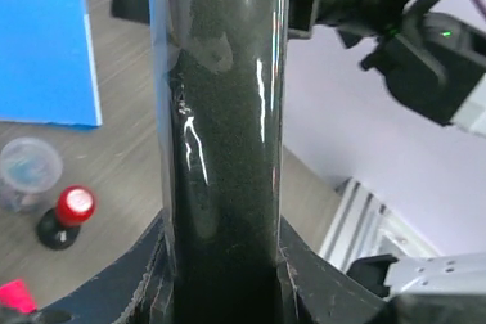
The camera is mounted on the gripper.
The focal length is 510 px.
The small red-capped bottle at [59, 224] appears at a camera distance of 50 cm.
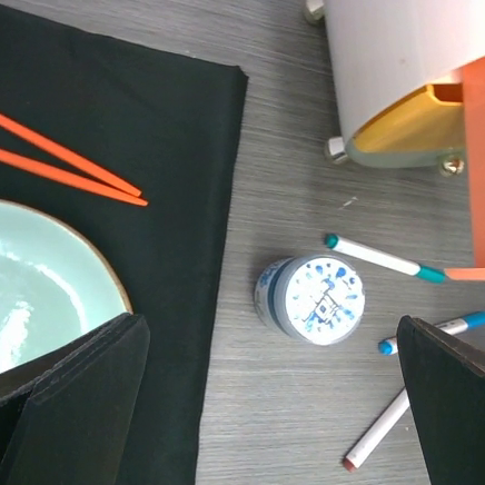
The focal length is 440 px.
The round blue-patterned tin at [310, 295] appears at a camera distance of 30 cm.
